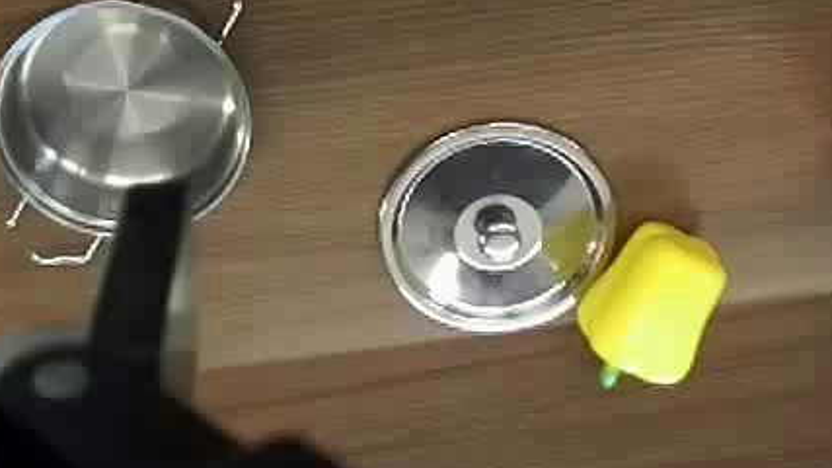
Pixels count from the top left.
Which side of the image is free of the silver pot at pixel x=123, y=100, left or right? right
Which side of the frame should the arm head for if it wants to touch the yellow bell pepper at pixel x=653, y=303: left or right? right
